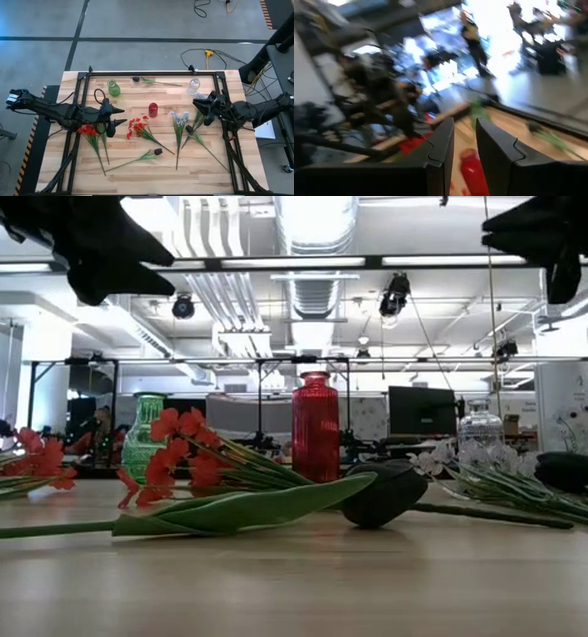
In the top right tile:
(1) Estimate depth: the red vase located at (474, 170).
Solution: around 0.313 meters
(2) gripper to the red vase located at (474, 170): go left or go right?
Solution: right
